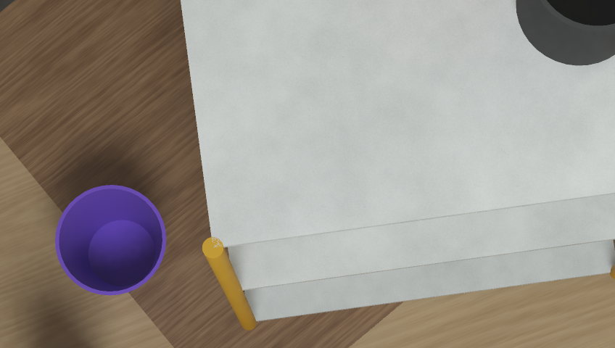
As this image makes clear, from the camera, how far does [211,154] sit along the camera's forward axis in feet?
4.183

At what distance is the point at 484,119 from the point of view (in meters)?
1.276

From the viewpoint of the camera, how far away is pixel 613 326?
1.765 meters

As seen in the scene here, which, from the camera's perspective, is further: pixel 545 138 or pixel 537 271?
pixel 537 271

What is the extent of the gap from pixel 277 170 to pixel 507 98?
143 millimetres

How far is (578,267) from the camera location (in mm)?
1764

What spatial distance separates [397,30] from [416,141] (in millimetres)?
68

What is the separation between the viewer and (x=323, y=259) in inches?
59.70

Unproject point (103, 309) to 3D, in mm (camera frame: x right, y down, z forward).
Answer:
(-168, 112, 1773)

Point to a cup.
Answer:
[110,240]

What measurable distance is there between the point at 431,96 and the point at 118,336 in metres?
0.570

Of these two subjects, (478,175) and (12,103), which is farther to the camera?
(12,103)

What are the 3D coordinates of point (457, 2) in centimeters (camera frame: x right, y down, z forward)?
(8.9, -10.2, 128.7)

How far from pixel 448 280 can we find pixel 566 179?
0.503m

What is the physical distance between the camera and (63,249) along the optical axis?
169.8cm

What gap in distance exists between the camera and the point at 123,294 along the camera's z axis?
1775 mm

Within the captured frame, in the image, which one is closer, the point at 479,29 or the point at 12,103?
the point at 479,29

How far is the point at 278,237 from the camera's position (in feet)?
4.156
